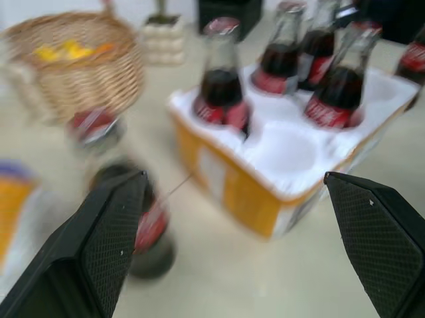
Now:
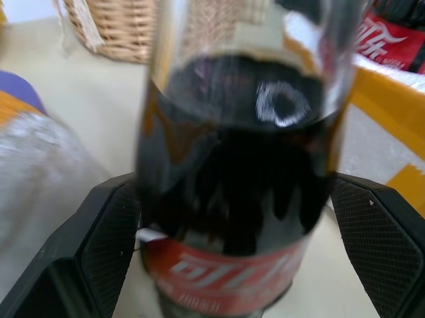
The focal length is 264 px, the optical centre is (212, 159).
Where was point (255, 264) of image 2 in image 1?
[139, 233]
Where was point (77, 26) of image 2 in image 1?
[32, 108]
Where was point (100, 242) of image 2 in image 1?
on the gripper
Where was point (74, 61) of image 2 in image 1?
[34, 133]
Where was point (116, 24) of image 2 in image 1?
[62, 103]
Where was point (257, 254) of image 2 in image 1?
[138, 230]
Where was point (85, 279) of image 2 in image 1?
on the gripper
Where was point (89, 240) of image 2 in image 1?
on the gripper
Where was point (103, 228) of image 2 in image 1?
on the gripper
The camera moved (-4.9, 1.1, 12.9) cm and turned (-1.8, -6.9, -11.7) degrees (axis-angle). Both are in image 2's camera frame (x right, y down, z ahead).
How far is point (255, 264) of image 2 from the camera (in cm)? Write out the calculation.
In image 1: (139, 233)
Lens distortion: small
Without the rotation = (139, 233) rotated by (1.8, 6.9, 11.7) degrees = (160, 210)
Disparity in x = 160 - 255 = -95 px
Pixels from centre = 160 - 212 = -52 px
Depth = (focal length * move right - pixels from centre * move ahead) / disparity = (264 * (-4.9) - (-52) * 12.9) / (-95) = (-1293.6 - (-670.8)) / (-95) = -622.8 / (-95) = 6.6 cm
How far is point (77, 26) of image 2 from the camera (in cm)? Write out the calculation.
In image 1: (32, 108)
Lens distortion: small
Without the rotation = (32, 108) rotated by (1.8, 6.9, 11.7) degrees = (87, 73)
Disparity in y = 73 - 26 = 47 px
Pixels from centre = 73 - 159 = -86 px
Depth = (focal length * move down - pixels from centre * move ahead) / disparity = (264 * 1.1 - (-86) * 12.9) / 47 = (290.4 - (-1109.4)) / 47 = 1399.8 / 47 = 29.8 cm
